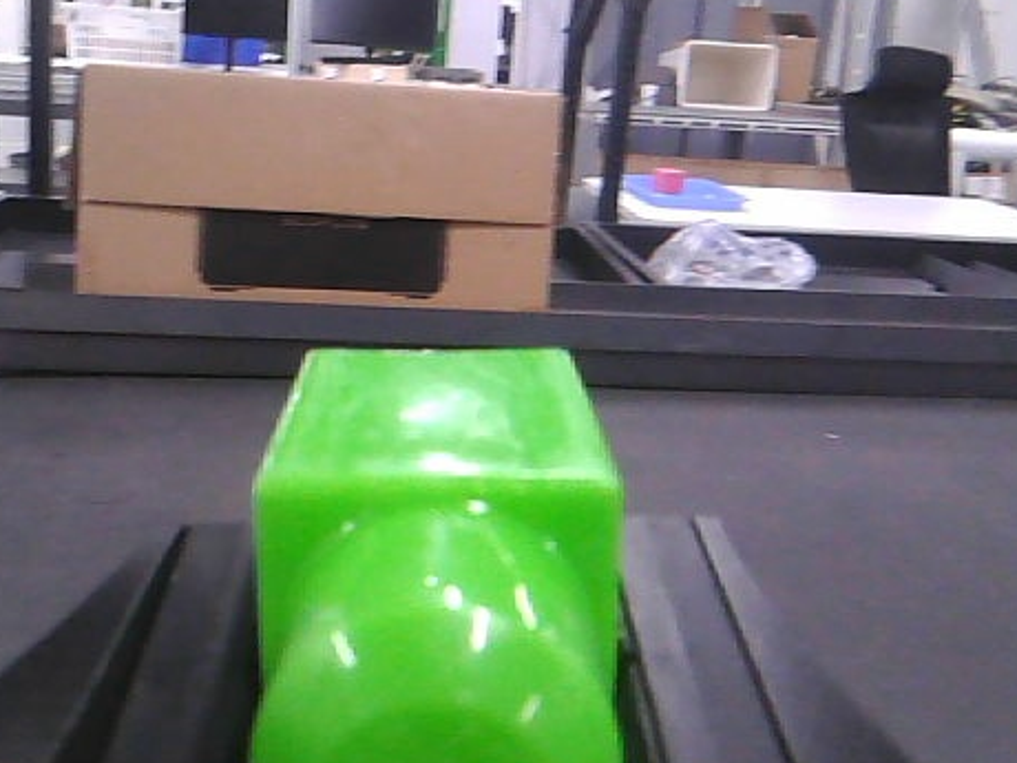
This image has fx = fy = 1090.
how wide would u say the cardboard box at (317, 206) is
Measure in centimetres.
about 20.4 centimetres
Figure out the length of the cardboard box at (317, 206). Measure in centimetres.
about 43.4 centimetres
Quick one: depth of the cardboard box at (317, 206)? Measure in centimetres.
about 100.3 centimetres
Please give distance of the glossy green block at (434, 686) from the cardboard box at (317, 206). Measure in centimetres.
about 93.3 centimetres
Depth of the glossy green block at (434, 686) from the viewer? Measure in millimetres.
about 80 millimetres
